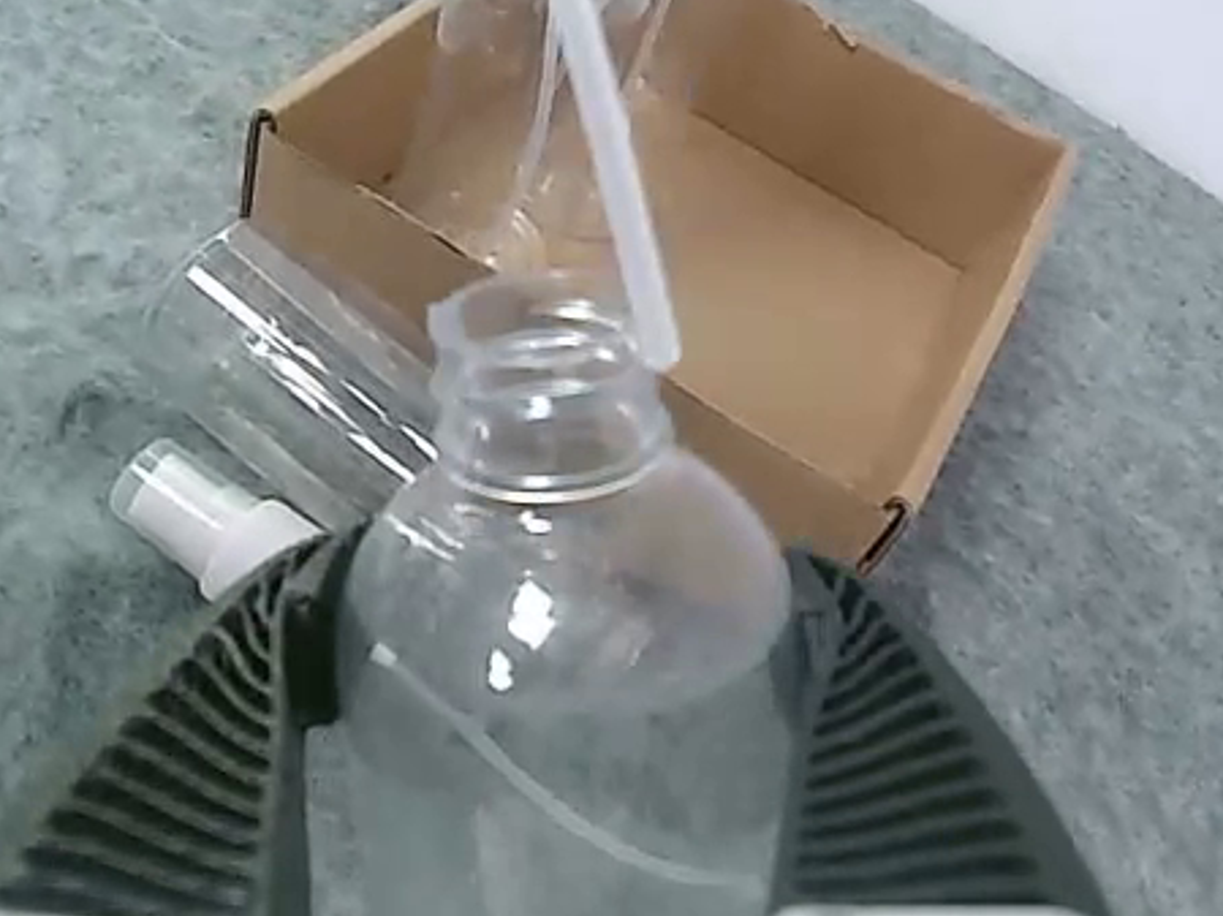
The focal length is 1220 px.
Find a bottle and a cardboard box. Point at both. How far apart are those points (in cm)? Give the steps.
Bottle: pixel (566, 656), depth ≈ 10.9 cm
Cardboard box: pixel (852, 256), depth ≈ 33.9 cm
Offset across the image ≈ 9.1 cm
Depth offset = 33.9 − 10.9 = 23.0 cm
Total distance = √(offset across the image² + depth offset²) = √(9.1² + 23.0²) = 24.7 cm
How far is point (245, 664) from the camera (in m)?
0.10
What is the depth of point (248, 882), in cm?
8.5
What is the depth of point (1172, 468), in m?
0.32
